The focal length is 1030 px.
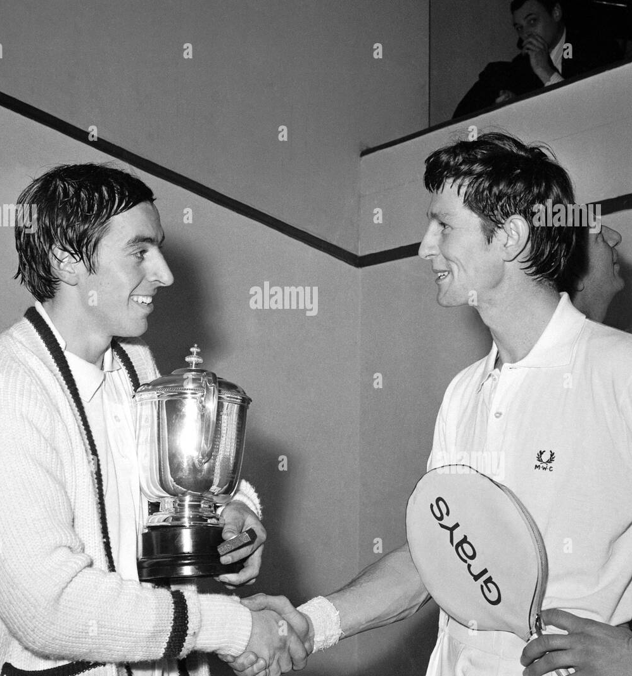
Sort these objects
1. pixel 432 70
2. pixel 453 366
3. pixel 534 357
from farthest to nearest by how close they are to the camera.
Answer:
pixel 432 70 → pixel 453 366 → pixel 534 357

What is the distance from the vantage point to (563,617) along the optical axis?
174 centimetres

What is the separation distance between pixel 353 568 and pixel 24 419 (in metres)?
2.80

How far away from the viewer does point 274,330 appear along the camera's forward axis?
4.22m

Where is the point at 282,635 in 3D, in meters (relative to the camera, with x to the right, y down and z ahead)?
(-0.07, 0.59, 2.06)

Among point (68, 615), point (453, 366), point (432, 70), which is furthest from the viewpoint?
point (432, 70)

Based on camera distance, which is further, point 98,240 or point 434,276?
point 434,276

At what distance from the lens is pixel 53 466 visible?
1.81m

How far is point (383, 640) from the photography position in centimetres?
418

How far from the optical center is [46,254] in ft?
6.75

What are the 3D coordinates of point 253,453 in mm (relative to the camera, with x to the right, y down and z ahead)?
(-247, 455, 4084)

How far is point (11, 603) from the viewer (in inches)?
66.9

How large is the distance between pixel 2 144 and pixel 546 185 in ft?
7.12

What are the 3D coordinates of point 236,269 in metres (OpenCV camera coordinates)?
(-0.32, -0.28, 4.12)

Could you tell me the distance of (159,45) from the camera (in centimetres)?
399

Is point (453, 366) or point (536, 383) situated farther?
point (453, 366)

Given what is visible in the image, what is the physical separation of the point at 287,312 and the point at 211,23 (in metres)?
1.20

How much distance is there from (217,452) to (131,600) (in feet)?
1.35

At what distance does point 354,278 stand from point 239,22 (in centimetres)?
117

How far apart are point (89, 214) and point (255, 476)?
2150mm

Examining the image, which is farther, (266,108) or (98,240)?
(266,108)

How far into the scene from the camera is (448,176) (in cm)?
223

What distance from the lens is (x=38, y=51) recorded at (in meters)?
3.71
